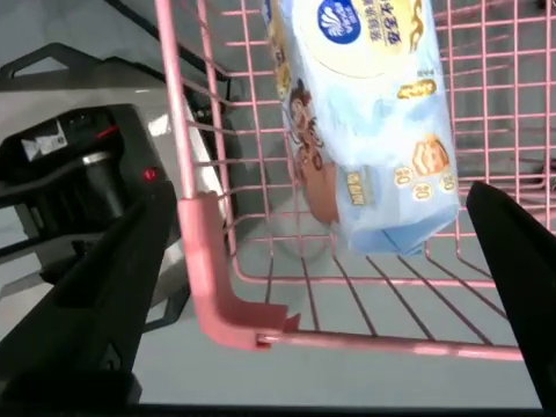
<question>Which is closer: the surface at (89, 92), the surface at (270, 394)?</question>
<answer>the surface at (89, 92)</answer>
<question>How distant is the surface at (75, 31) from the surface at (270, 394)? Report lengths in inches.</question>
<answer>40.8 in</answer>
<question>Is the surface at (317, 29) or the surface at (156, 159) the nearer one?</question>
<answer>the surface at (317, 29)</answer>
<question>what is distance of the surface at (136, 191) to the camera
Report lengths in inches.</question>
<answer>28.9 in</answer>
<question>Find the real distance, not the image one, between the surface at (89, 92) and the surface at (317, 29). Report lengths in inches.</question>
<answer>25.3 in</answer>
<question>how about the surface at (75, 31), is it farther than 50 in from the camera
Return a boolean.</question>
<answer>false</answer>
<question>For the log: distance between the surface at (211, 393) and the surface at (156, 159)? Report lengths in inches.</question>
<answer>26.6 in</answer>
<question>Does the surface at (211, 393) fall at a range of less than 20 in from the camera? Return a boolean.</question>
<answer>false</answer>
